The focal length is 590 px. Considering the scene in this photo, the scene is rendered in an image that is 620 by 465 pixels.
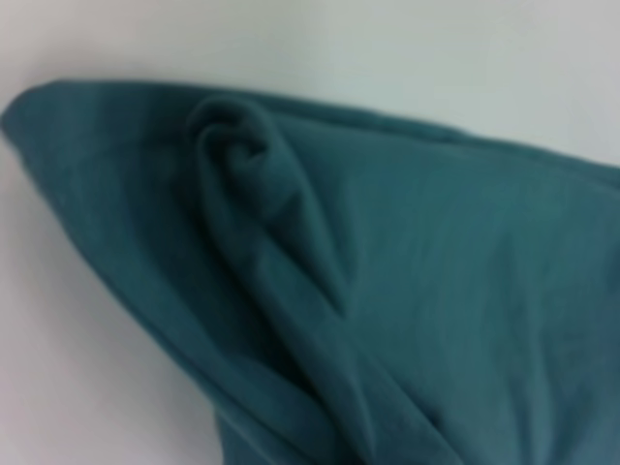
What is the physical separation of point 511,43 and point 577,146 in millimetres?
107

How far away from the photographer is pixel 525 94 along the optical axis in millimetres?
411

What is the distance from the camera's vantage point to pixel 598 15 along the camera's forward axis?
52.2 centimetres

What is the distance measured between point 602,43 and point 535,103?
0.519ft

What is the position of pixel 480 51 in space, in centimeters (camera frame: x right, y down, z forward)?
(11.3, -11.7, 37.9)

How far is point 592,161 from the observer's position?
46.3 centimetres

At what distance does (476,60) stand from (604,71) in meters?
0.210

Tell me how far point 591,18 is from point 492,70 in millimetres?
189

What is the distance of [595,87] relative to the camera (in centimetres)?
49.5

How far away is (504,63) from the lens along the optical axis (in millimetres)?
397

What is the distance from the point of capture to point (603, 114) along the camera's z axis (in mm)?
498

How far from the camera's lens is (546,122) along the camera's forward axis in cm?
42.7

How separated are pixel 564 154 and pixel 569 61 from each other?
83mm

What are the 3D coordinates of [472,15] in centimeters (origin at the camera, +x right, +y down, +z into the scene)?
(10.7, -13.9, 37.5)

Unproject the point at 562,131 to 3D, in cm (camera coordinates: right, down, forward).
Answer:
(19.2, -7.7, 44.1)

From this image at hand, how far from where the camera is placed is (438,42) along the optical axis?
348 millimetres

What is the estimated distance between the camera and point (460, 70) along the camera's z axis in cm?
36.0
